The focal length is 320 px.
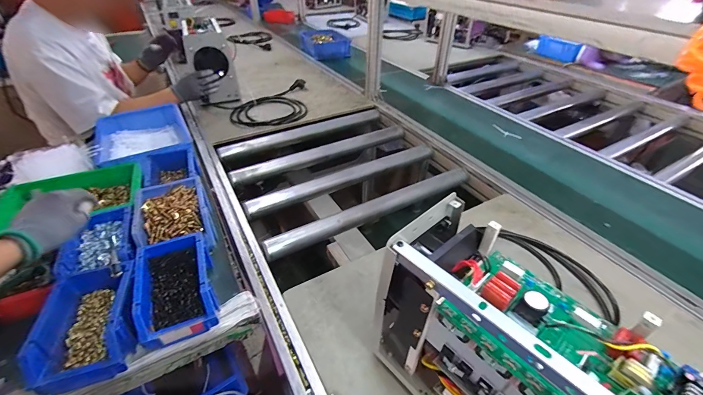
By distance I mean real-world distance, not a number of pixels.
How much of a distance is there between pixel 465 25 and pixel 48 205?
6.952 feet

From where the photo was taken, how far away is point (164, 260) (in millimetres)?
549

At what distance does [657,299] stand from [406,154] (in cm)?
64.4

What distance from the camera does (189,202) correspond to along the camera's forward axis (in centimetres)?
63.4

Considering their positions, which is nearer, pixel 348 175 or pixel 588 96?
pixel 348 175

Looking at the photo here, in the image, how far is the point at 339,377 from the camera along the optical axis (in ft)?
1.521

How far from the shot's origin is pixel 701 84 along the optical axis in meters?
0.431

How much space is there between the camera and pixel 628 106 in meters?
1.306

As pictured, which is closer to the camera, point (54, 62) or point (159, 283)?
point (159, 283)

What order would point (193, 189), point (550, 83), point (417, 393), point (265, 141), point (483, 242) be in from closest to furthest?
point (483, 242), point (417, 393), point (193, 189), point (265, 141), point (550, 83)

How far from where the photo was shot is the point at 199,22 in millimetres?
1422

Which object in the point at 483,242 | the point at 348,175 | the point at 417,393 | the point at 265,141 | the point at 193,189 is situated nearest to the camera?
the point at 483,242

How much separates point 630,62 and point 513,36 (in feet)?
3.351

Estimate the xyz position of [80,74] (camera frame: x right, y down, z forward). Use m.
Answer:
(-0.999, -0.453, 1.179)

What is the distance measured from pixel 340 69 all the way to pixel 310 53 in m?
0.206

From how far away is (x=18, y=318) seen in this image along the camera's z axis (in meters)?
0.493

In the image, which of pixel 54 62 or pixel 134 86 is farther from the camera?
pixel 134 86

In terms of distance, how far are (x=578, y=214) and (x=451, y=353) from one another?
0.550m

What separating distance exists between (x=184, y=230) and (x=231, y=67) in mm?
825

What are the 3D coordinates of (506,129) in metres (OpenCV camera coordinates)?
(0.526, -0.230, 1.085)

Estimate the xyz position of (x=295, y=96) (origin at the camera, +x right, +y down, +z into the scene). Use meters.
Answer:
(-0.238, -0.427, 1.354)

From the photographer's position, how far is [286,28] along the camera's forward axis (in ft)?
8.080

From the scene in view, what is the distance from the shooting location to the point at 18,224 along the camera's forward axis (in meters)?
0.437
